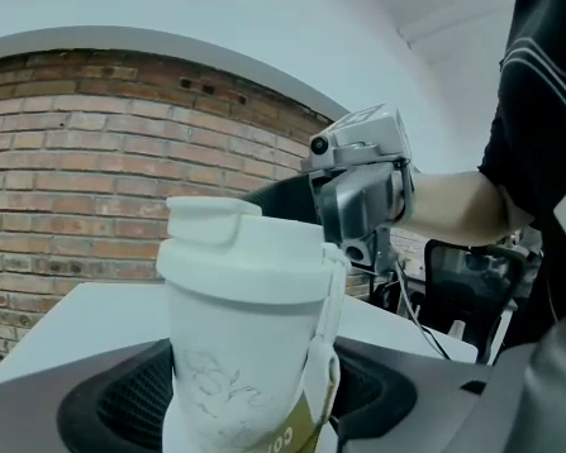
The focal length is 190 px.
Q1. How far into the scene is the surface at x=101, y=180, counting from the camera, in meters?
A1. Roughly 0.36 m.

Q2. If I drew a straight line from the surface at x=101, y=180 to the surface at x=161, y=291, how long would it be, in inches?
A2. Roughly 13 in.

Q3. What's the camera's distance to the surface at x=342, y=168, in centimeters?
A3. Roughly 17 cm.

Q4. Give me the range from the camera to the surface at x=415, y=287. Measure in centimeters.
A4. Roughly 116 cm.

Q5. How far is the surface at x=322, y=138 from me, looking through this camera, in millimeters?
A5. Roughly 170 mm.

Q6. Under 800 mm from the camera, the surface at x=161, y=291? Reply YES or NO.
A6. YES.

